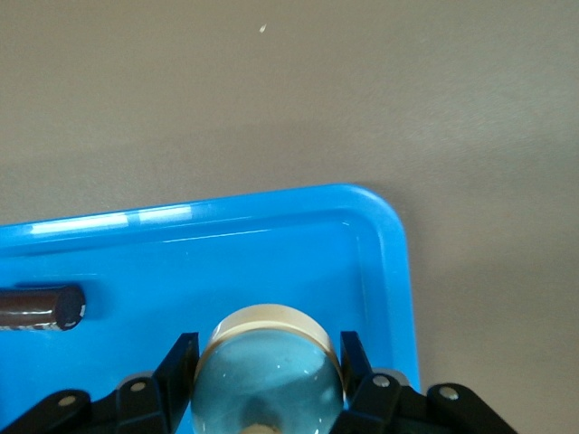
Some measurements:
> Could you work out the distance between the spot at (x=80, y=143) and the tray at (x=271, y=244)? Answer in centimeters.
About 14.9 centimetres, straight-line.
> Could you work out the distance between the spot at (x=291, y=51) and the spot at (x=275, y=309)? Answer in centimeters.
About 16.0 centimetres, straight-line.
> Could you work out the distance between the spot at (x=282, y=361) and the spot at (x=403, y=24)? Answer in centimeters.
About 20.2 centimetres, straight-line.
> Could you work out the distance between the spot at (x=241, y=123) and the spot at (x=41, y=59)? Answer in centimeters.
About 14.6 centimetres, straight-line.
